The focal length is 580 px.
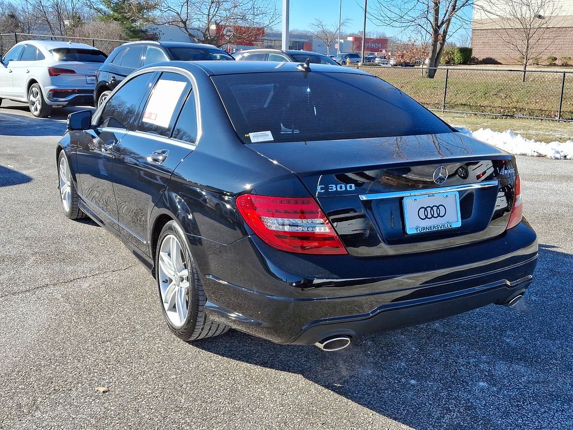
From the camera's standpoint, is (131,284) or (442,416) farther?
(131,284)

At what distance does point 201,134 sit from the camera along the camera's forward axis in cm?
322

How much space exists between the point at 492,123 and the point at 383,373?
12362 mm

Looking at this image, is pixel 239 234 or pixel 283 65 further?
pixel 283 65

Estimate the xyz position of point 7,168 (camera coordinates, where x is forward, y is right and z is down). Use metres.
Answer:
(8.27, -3.95, -0.65)

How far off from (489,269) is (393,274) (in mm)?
590

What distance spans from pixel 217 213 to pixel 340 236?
2.05ft

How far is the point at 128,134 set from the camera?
4.08 m

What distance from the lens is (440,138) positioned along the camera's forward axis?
328 cm

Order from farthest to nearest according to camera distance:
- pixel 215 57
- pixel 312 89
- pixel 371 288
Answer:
pixel 215 57
pixel 312 89
pixel 371 288

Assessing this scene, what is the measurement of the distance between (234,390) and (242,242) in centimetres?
80

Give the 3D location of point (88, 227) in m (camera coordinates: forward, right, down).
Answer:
(5.66, -1.92, 0.12)

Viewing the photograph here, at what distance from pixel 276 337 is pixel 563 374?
62.3 inches

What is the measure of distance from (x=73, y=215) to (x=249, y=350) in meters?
3.16

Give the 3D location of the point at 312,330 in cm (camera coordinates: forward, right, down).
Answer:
(264, 12, 52)

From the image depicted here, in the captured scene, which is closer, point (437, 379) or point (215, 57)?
point (437, 379)

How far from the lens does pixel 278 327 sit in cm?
269

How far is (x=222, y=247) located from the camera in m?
2.83

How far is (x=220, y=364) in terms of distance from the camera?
10.5 ft

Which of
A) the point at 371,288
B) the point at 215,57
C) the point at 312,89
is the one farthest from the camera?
the point at 215,57

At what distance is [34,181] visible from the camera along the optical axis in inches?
296

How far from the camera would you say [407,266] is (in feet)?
8.90

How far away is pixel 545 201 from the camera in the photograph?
22.3 feet
